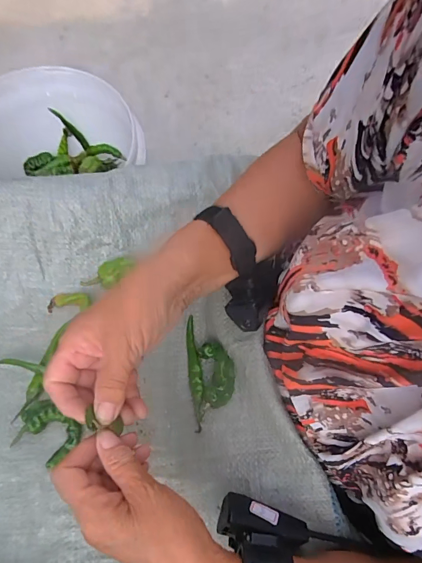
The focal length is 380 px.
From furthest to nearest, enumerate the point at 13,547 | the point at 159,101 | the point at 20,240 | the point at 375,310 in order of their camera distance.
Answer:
1. the point at 159,101
2. the point at 20,240
3. the point at 13,547
4. the point at 375,310

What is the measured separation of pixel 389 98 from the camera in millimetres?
252

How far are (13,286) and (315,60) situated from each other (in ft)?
4.390

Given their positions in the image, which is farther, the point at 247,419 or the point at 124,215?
the point at 124,215

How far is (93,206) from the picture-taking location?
44.3 centimetres

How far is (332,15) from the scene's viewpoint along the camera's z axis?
1.541m

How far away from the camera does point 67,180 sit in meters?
0.444

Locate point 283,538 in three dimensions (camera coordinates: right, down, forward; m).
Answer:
(0.057, 0.201, 0.251)

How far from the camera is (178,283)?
0.979ft

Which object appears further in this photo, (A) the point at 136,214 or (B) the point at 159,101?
(B) the point at 159,101

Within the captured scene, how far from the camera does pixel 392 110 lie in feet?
0.842

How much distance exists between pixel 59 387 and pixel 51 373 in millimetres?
12

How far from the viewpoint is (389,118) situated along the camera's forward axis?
261 millimetres

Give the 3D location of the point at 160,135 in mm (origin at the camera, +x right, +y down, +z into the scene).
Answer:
(-154, -414, 1306)

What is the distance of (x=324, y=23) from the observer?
1535 mm

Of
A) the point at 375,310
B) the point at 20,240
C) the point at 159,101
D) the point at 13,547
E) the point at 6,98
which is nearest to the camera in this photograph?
the point at 375,310

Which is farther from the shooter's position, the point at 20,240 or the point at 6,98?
the point at 6,98

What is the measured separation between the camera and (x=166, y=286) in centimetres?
29.0

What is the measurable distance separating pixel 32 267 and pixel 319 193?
1.014ft

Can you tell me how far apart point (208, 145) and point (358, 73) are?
0.913m

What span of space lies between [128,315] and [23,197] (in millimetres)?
229

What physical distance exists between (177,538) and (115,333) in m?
0.144

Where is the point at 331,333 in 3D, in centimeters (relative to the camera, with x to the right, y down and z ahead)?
(8.4, 4.0, 25.7)
